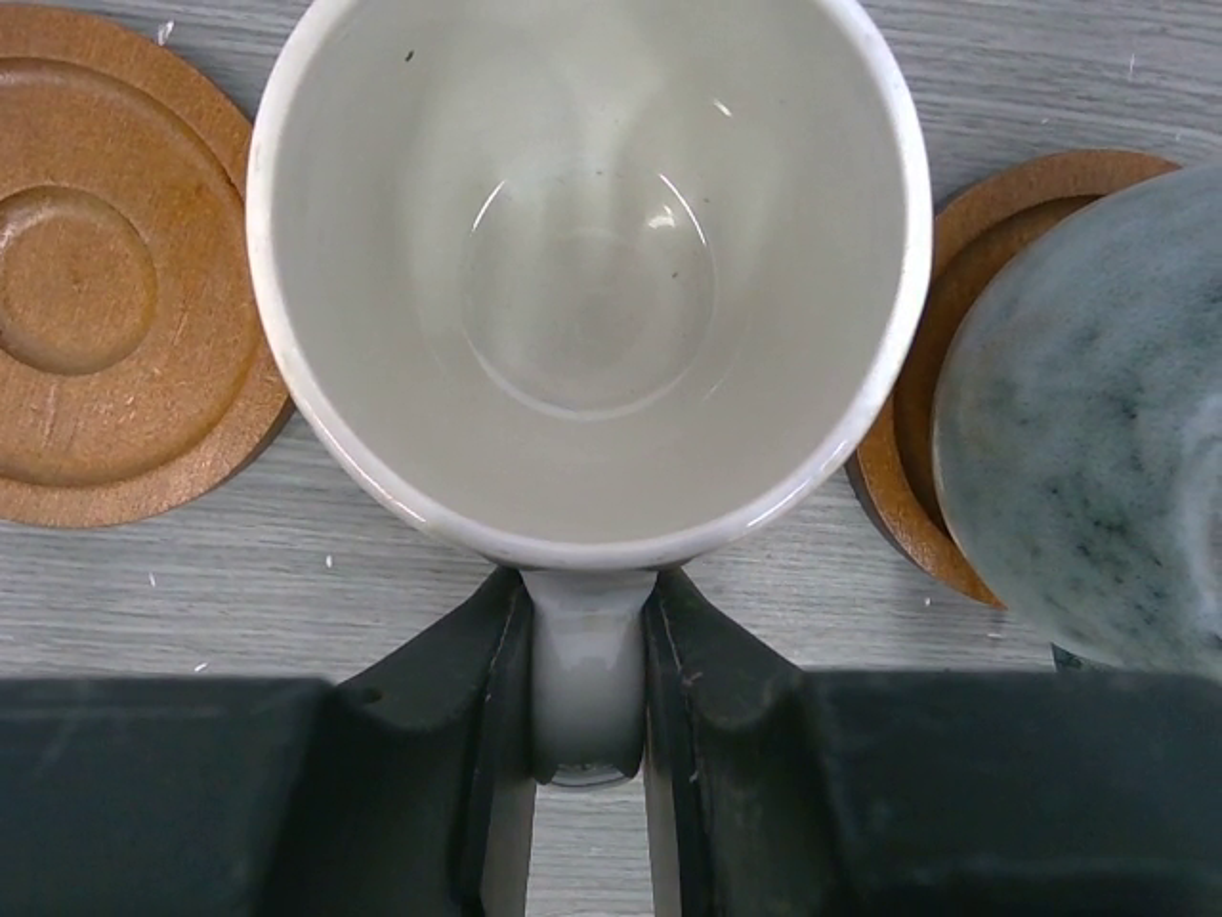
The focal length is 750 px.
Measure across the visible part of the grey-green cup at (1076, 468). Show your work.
Physical span ≈ 7.8 cm
Edges: (1076, 214), (1076, 654)
Span in pixels = 654 − 214 = 440 px
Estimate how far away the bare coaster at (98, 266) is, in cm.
15.9
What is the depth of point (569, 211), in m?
0.15
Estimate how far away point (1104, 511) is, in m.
0.11
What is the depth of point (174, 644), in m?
0.18
